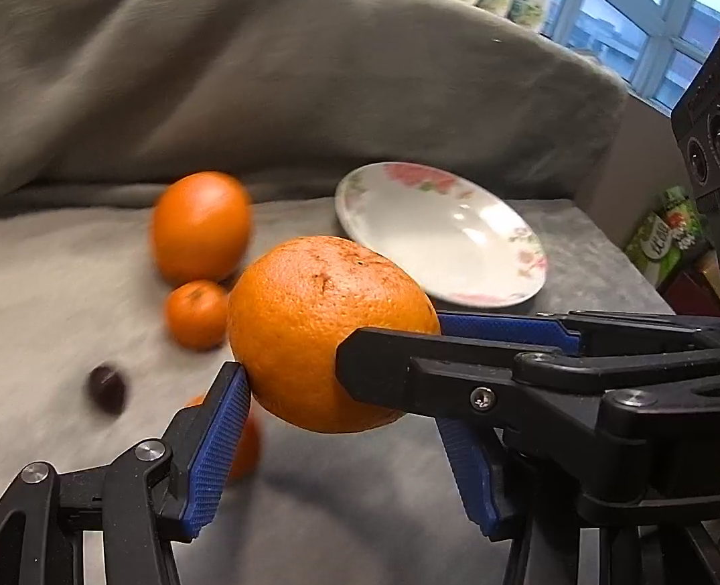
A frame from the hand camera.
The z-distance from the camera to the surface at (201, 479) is 2.9 in.
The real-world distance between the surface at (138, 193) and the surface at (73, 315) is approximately 4.7 in.
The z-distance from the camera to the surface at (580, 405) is 2.4 in.
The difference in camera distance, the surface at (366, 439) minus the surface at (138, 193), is -2.9 in.
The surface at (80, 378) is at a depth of 6.8 in.
